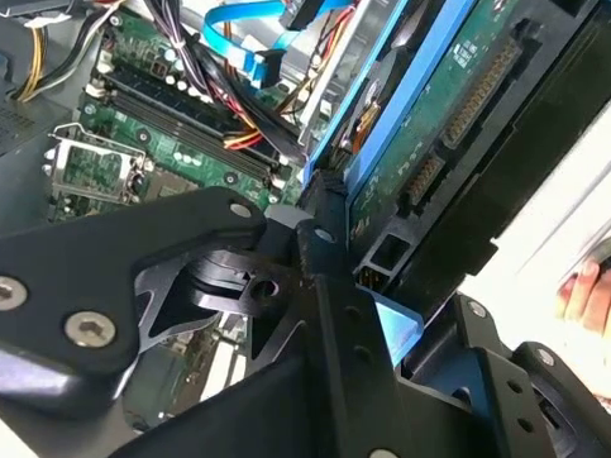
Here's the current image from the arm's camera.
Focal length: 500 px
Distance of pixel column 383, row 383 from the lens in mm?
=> 75 mm
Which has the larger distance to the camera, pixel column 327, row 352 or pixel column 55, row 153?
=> Pixel column 55, row 153
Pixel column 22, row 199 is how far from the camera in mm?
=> 395 mm
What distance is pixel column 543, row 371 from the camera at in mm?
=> 107 mm
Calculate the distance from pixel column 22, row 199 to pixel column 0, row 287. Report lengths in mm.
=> 373 mm
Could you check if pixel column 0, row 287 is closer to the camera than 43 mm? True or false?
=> False
